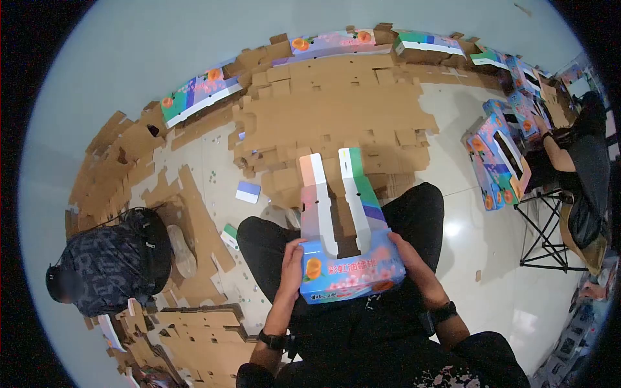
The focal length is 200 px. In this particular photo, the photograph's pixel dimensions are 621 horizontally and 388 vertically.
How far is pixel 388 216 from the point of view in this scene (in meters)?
0.608

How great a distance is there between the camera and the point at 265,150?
0.764 m

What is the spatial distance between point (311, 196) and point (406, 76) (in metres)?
0.764

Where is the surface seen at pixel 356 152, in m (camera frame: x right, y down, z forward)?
(0.128, -0.194, 0.712)

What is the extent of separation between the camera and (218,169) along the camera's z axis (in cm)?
87.4

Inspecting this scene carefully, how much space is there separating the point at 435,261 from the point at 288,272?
0.431m

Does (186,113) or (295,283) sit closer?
(295,283)

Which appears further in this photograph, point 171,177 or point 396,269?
point 171,177

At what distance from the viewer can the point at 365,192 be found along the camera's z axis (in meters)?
0.646

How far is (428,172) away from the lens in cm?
77.0

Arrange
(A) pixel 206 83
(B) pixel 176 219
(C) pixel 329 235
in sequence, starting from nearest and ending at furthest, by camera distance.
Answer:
(C) pixel 329 235 < (A) pixel 206 83 < (B) pixel 176 219

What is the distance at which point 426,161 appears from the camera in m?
0.785

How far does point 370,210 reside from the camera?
1.915ft

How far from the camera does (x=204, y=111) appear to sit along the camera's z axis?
915 mm

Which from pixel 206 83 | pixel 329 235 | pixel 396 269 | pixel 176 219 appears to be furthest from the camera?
pixel 176 219

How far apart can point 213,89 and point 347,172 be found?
739mm

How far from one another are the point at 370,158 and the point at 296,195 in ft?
1.034

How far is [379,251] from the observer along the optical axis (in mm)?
457

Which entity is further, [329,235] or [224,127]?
[224,127]

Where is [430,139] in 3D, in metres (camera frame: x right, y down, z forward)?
(0.520, -0.315, 0.811)

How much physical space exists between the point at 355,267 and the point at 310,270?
4.15 inches

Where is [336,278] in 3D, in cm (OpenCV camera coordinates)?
(3.5, 16.6, 43.2)

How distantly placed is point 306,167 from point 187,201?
26.18 inches
